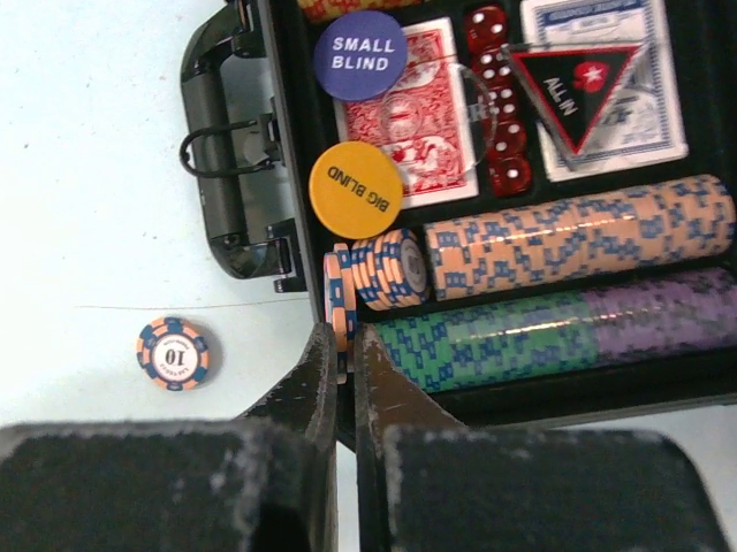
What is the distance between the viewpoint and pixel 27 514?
3.0 cm

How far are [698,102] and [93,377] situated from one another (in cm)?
36.0

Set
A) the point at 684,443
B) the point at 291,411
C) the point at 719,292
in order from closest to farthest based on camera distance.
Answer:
1. the point at 291,411
2. the point at 719,292
3. the point at 684,443

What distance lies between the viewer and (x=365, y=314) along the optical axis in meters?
0.25

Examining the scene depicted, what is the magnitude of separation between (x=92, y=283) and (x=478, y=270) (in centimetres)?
22.6

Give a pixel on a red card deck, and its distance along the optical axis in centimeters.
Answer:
(411, 115), 24.7 centimeters

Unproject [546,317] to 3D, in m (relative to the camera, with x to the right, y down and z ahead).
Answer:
(0.084, 0.020, 0.238)

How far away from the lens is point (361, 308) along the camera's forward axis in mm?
249

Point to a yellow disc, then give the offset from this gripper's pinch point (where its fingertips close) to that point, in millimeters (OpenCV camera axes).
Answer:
(355, 190), offset (0, -59, 93)

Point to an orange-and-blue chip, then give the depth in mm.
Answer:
(340, 294), 137 mm

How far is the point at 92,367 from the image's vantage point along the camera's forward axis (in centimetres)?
29.5

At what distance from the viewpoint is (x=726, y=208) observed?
226 millimetres

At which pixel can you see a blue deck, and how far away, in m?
(650, 104), 0.245 m

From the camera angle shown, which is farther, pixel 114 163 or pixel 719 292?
pixel 114 163

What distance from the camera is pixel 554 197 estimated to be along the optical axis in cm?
25.2

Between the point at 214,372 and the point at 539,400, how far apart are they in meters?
0.18

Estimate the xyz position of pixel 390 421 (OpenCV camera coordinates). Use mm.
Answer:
(3, 23, 78)

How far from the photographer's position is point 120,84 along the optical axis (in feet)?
0.94

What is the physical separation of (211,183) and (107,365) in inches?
5.19

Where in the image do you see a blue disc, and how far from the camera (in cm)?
[361,55], 24.2 cm

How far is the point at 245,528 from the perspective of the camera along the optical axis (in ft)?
0.10
